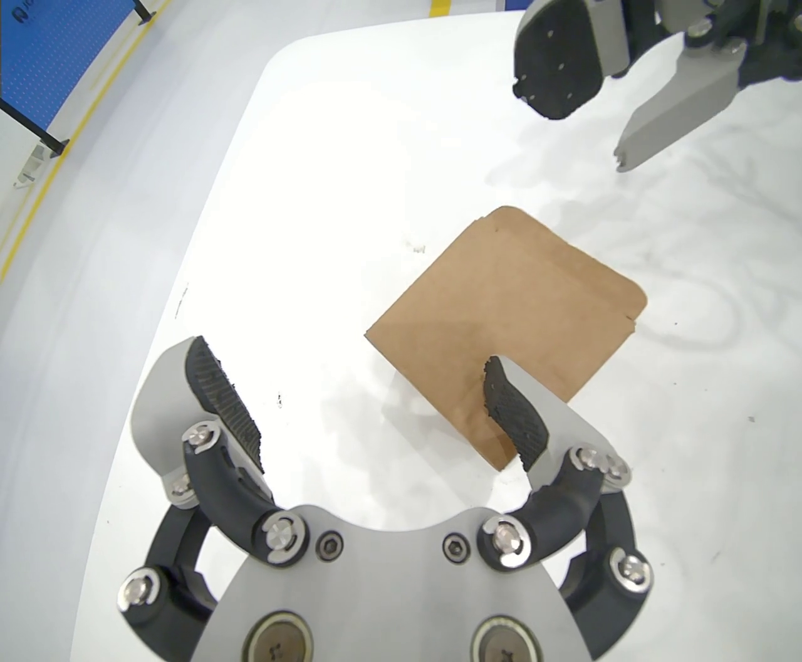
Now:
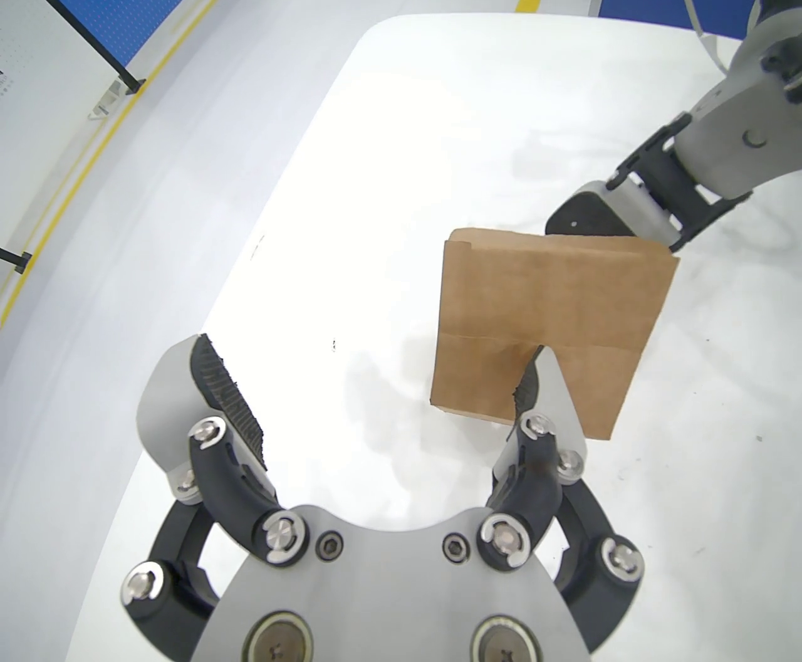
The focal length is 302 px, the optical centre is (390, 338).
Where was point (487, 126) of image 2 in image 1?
[408, 138]
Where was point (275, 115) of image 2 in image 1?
[207, 155]
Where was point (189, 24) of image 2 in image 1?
[108, 78]
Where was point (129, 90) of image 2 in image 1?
[53, 153]
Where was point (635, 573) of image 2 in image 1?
on the gripper
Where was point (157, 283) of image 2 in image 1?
[107, 346]
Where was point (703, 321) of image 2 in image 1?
[667, 304]
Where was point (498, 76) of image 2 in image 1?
[411, 86]
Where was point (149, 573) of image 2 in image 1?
on the gripper
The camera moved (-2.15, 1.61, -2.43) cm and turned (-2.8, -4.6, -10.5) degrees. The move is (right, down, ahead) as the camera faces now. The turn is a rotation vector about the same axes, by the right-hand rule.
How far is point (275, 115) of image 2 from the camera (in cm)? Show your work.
Match in image 1: (207, 155)
Lens distortion: too large to triangulate
Depth by eye ≈ 144.3 cm
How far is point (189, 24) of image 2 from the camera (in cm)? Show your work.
Match in image 1: (108, 78)
Lens distortion: too large to triangulate
Depth by eye ≈ 207.7 cm
